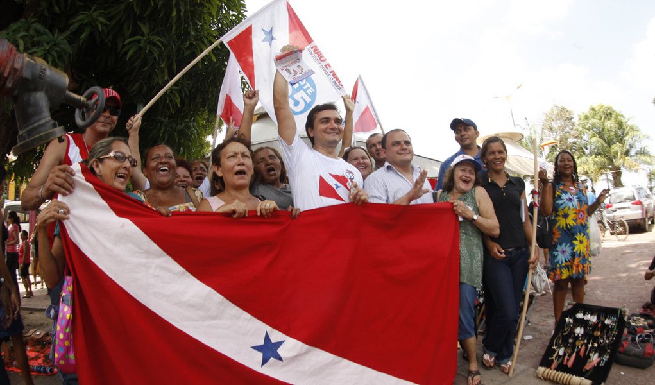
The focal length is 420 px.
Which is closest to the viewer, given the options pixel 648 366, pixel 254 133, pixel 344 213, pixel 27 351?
pixel 344 213

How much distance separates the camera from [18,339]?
11.1 ft

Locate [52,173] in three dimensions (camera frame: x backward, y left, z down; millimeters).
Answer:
(-2455, 1602, -110)

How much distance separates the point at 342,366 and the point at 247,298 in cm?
80

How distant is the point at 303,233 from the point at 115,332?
129 cm

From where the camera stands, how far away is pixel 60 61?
4.55 m

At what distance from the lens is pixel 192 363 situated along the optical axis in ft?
8.16

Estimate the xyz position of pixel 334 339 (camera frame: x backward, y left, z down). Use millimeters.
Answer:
(-2863, -48, 997)

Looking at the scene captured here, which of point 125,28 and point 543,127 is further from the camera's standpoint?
point 543,127

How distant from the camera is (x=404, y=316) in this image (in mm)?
3117

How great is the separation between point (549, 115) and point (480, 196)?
4208 cm

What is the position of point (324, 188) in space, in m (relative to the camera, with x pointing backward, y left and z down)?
(-3.20, 0.02, -0.03)

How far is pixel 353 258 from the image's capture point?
3061 millimetres

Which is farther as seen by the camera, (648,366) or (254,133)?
(254,133)

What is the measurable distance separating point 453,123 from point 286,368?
10.6ft

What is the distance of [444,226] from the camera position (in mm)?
3449

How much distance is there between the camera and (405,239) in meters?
3.32

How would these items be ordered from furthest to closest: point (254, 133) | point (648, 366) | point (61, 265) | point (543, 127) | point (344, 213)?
point (543, 127) > point (254, 133) > point (648, 366) > point (344, 213) > point (61, 265)

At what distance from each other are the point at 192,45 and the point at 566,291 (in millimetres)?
5474

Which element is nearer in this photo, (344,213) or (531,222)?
(344,213)

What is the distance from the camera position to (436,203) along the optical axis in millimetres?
3479

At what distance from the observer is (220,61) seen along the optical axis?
620cm

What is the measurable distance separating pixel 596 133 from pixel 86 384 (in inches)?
1713
